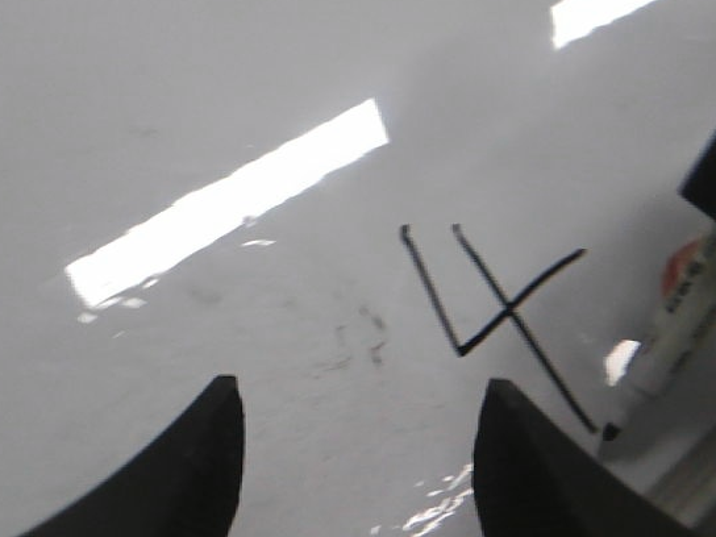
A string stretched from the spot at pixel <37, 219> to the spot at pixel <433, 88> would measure 6.7 in.
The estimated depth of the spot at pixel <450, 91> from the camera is 11.4 in.
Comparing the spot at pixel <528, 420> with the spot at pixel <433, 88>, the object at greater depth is the spot at pixel <433, 88>.
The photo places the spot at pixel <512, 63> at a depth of 11.9 in.
